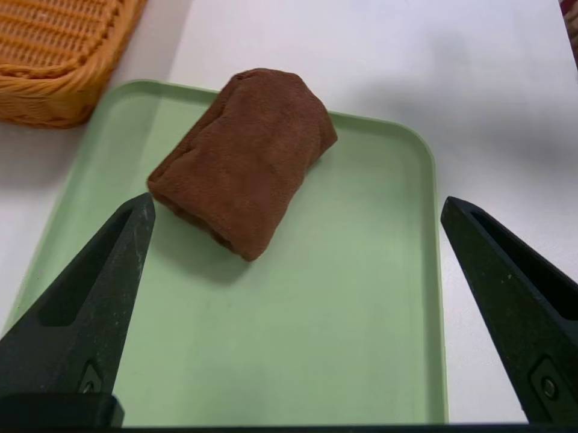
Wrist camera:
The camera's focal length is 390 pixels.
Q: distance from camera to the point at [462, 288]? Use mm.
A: 284 mm
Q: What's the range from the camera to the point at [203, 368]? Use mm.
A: 234 mm
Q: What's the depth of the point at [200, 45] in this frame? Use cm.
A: 35.0 cm
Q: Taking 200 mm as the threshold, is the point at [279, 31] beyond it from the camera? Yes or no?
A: yes
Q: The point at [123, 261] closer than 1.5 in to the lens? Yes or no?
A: no
